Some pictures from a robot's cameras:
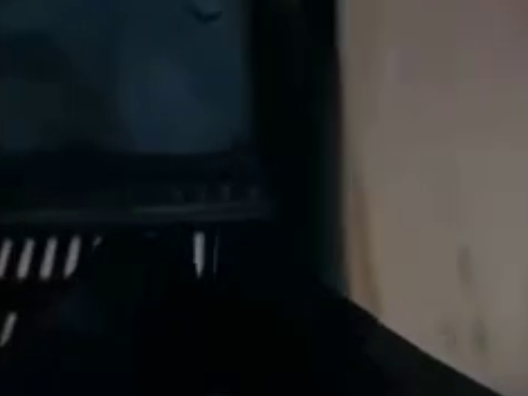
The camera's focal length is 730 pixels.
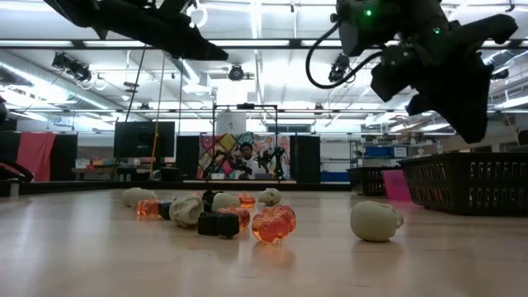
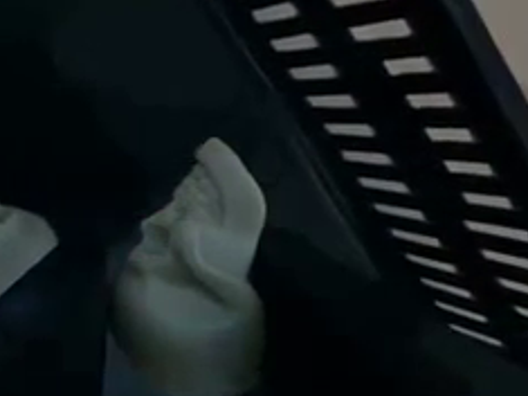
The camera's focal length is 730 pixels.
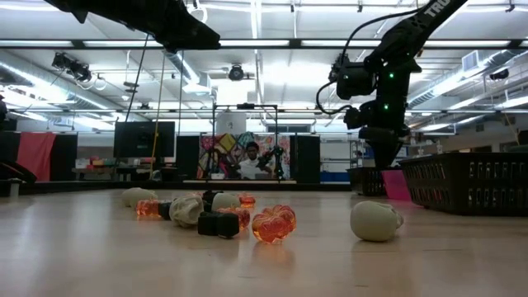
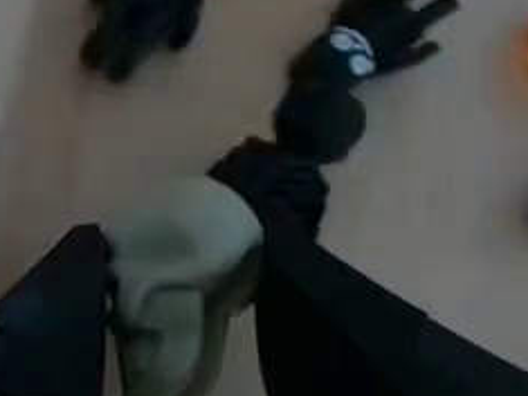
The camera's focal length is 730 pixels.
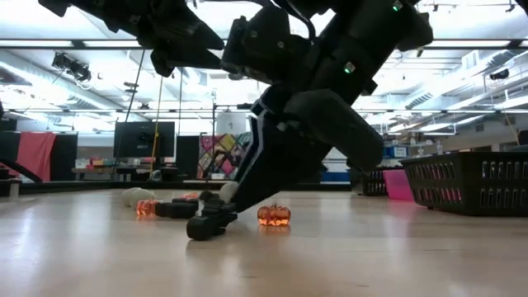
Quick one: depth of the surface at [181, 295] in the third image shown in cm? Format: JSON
{"answer_cm": 9.5}
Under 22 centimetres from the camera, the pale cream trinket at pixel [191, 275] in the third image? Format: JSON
{"answer": true}
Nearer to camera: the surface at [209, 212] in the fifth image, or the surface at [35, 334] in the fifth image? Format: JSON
{"answer": "surface at [35, 334] in the fifth image"}
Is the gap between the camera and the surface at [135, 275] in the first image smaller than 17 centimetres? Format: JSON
{"answer": true}
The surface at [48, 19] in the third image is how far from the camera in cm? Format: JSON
{"answer_cm": 13.5}
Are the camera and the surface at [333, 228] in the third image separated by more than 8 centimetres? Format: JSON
{"answer": true}
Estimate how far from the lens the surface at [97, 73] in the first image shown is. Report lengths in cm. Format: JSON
{"answer_cm": 17.3}
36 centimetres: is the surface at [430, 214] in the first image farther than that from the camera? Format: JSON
{"answer": false}
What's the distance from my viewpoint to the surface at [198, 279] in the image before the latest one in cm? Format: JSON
{"answer_cm": 9.6}
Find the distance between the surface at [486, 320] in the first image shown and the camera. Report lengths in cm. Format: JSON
{"answer_cm": 22.6}
